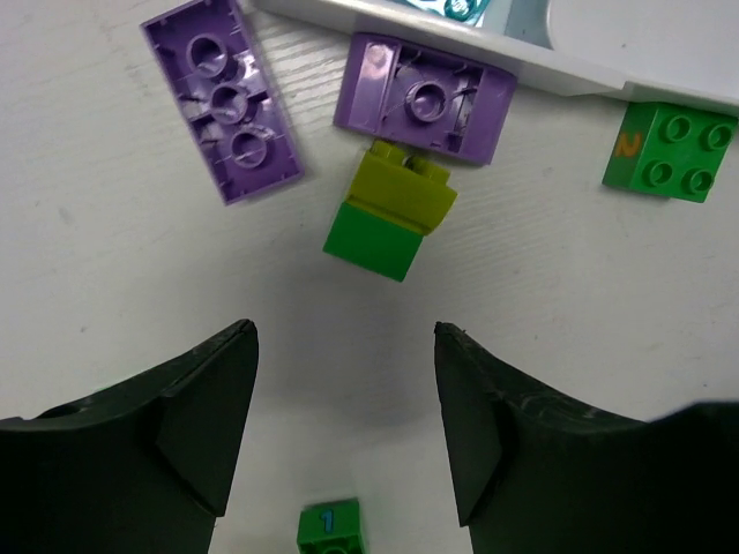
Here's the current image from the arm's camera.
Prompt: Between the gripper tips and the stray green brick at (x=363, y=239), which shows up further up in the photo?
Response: the stray green brick at (x=363, y=239)

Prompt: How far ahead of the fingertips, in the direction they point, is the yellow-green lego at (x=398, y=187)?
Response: 0.030 m

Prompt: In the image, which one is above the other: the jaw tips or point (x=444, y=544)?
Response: the jaw tips

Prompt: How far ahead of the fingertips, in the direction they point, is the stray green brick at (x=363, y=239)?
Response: 0.031 m

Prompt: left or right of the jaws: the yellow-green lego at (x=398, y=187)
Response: right

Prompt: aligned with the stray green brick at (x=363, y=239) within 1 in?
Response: yes

